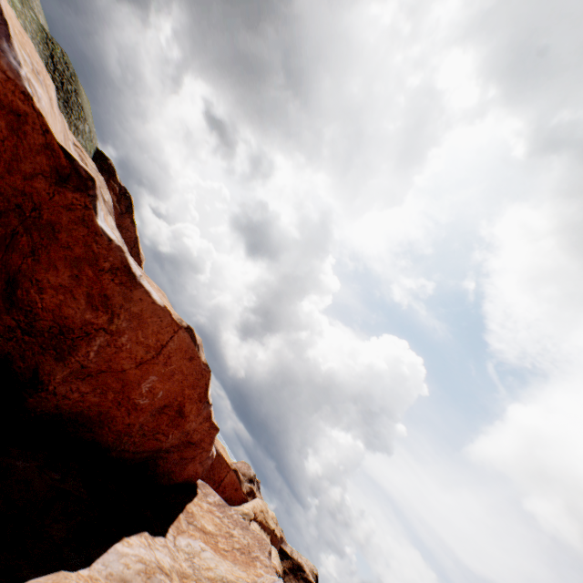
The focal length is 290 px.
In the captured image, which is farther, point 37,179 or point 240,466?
point 240,466

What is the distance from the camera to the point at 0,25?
11.4 metres

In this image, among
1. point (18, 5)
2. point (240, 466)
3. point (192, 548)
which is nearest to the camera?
point (192, 548)

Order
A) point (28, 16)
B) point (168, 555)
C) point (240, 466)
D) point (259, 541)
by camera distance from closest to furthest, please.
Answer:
point (168, 555) → point (259, 541) → point (28, 16) → point (240, 466)

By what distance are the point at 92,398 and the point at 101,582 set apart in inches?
316

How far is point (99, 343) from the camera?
14.1m

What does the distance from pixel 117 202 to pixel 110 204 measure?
36693mm

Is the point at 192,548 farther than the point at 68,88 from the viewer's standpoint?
No

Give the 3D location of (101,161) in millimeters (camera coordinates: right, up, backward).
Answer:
(-34553, 23615, -53031)

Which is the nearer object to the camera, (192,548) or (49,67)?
(192,548)

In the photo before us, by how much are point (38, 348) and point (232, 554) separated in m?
20.3

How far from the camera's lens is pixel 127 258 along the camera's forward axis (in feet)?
43.8

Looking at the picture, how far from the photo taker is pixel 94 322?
1359 cm

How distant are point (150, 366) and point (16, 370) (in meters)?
5.80

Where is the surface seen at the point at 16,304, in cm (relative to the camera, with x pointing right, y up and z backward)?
(-1219, -59, -1294)

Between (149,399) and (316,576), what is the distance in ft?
169

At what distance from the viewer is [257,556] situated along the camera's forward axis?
2311 centimetres

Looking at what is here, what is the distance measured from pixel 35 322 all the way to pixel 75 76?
56981 millimetres

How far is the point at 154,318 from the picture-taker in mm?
14961

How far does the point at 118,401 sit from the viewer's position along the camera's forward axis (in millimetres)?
16625

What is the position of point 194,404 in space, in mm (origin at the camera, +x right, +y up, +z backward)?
(-6797, -7882, -20422)

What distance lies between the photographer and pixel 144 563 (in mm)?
13367

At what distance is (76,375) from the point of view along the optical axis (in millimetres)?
14477
